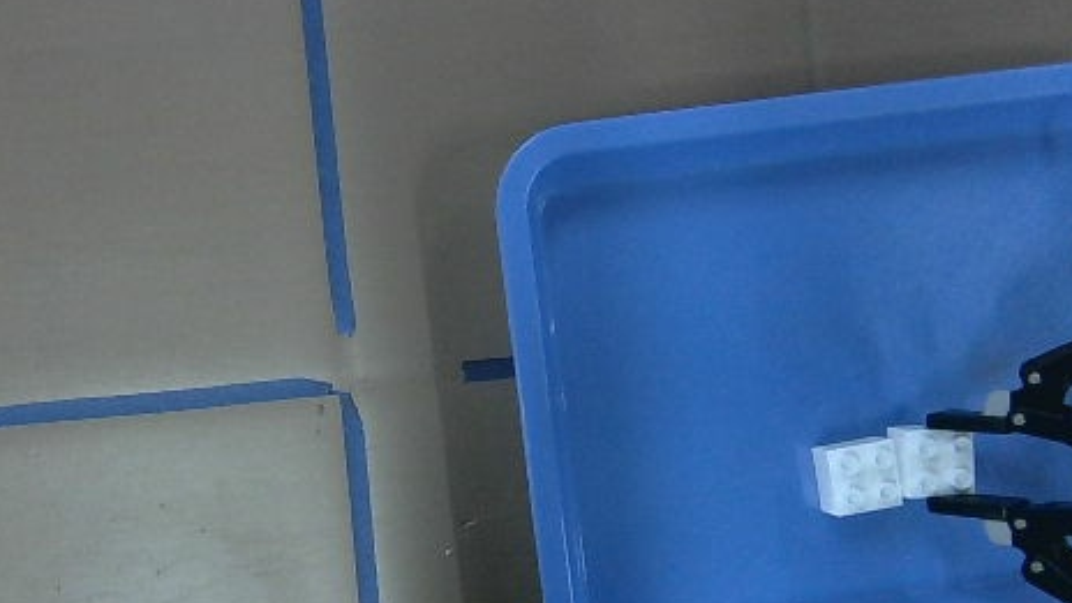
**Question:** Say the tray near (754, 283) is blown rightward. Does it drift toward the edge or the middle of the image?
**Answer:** the edge

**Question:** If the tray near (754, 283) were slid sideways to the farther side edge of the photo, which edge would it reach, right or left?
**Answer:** left

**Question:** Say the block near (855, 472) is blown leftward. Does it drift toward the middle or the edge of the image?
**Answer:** the middle

